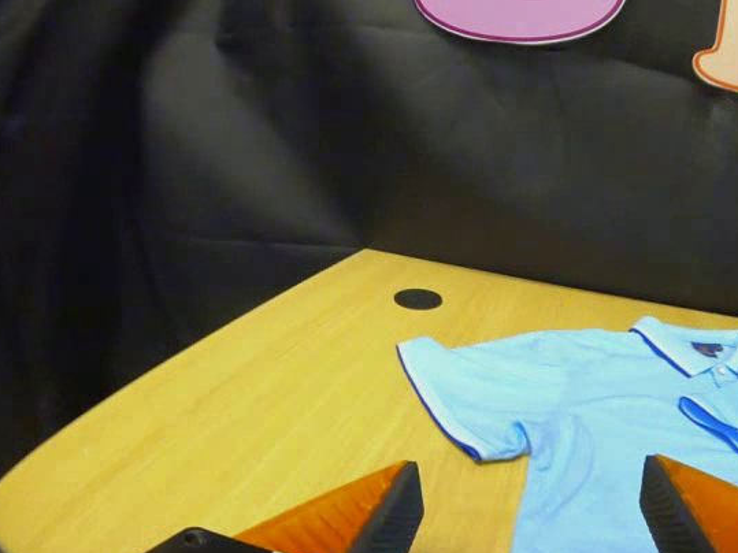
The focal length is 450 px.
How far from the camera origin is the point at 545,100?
0.446 meters

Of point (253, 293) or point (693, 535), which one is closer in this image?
point (693, 535)

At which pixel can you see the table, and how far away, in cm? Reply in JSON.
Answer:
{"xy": [210, 425], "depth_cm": 27.6}

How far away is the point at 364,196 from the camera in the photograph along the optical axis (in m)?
0.601

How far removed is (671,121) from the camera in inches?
15.18

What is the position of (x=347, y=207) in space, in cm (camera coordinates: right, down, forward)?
(-3.5, -10.9, 61.8)

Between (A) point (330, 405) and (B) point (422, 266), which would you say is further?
(B) point (422, 266)

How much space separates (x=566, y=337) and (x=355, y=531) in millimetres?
358

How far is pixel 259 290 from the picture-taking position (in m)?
0.676

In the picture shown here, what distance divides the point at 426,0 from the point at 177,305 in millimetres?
651

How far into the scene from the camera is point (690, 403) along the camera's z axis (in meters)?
0.268

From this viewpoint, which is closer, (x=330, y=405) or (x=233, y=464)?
(x=233, y=464)

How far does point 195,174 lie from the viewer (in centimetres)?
63.7

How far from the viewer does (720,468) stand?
0.196 metres

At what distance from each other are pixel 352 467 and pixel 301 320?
0.222 m

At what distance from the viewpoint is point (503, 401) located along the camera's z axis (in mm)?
303

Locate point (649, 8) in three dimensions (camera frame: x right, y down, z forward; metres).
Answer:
(0.282, -0.369, 0.344)

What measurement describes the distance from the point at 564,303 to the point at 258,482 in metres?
0.416
